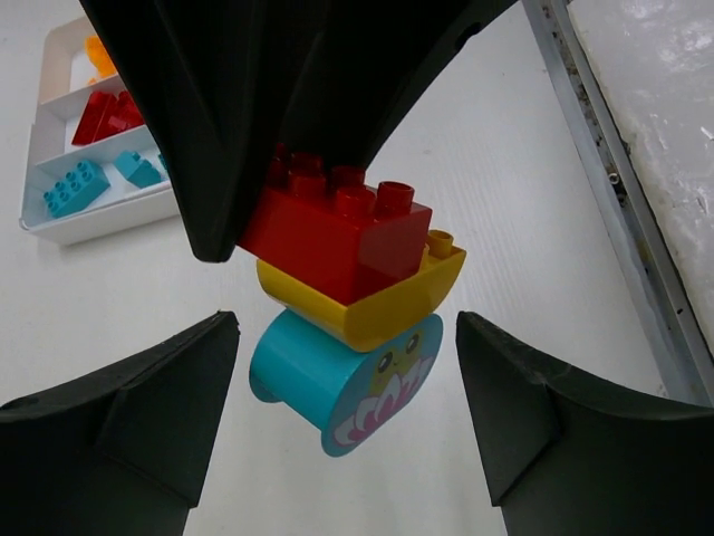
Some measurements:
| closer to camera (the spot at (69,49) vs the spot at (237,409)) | The spot at (237,409) |
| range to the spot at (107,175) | 0.47 metres |
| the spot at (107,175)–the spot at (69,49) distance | 0.21 metres |
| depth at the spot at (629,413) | 0.06 metres |
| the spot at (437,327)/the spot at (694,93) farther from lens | The spot at (694,93) |
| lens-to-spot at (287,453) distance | 0.34 metres |
